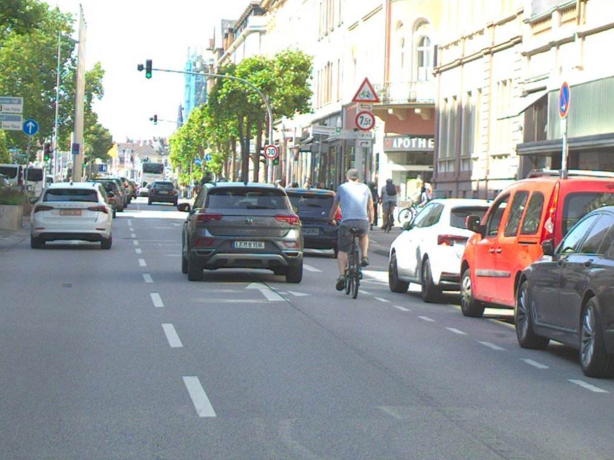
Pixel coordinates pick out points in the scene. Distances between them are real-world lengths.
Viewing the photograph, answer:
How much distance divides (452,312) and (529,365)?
755 centimetres

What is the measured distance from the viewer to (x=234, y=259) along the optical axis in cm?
3136

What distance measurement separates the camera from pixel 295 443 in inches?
492

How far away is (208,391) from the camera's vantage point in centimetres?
1556

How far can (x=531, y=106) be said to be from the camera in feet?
208

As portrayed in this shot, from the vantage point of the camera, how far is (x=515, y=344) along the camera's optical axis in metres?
21.3

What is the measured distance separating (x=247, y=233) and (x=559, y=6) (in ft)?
103

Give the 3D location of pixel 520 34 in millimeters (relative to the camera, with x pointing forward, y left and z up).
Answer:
(65430, -6690, 6111)

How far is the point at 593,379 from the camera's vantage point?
17.8m

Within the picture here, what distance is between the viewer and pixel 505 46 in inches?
2617

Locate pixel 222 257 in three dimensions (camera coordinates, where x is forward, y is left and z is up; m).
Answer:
(31.33, 1.26, -0.41)

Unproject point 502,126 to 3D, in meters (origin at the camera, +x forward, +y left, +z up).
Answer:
(67.40, -6.31, 3.33)

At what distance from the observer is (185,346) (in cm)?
1962

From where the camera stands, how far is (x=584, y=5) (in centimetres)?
5569
